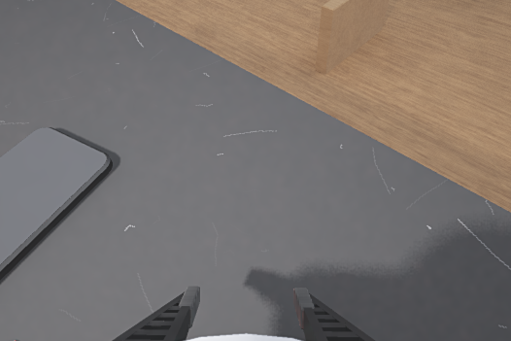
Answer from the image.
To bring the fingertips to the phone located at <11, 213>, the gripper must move 14.3 centimetres left, 2.6 centimetres up and 6.2 centimetres forward.
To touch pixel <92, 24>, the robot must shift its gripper 16.3 centimetres left, 19.6 centimetres up and 22.4 centimetres forward.
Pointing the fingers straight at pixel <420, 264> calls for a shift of 9.3 centimetres right and 0.2 centimetres up.
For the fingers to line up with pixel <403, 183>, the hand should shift 10.0 centimetres right.
